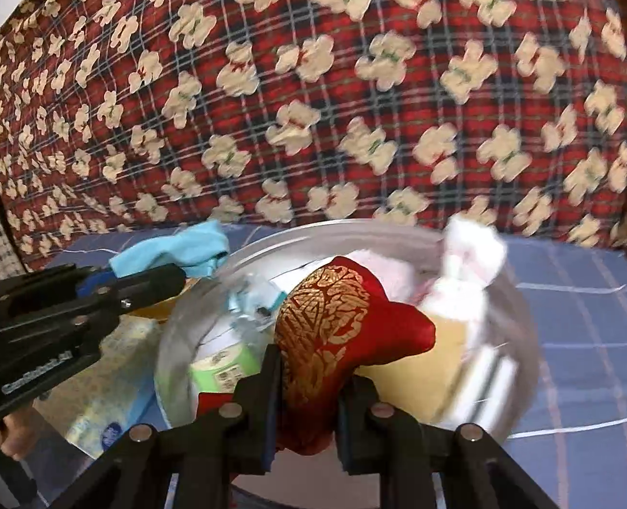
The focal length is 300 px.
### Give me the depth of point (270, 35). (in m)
0.293 metres

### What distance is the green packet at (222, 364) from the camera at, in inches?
7.8 inches

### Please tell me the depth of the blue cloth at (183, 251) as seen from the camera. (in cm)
14.7 centimetres

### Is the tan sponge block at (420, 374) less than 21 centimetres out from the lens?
yep

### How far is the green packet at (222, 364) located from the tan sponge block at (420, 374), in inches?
5.5 inches

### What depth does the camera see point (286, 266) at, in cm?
32.1 centimetres

